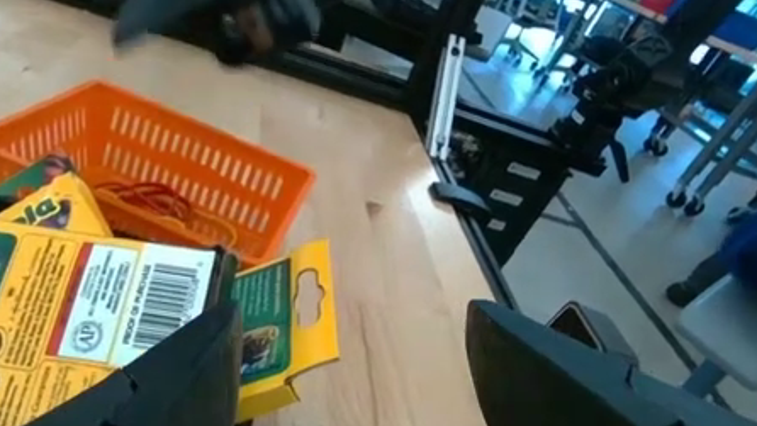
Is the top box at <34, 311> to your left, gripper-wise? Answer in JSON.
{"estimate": true}
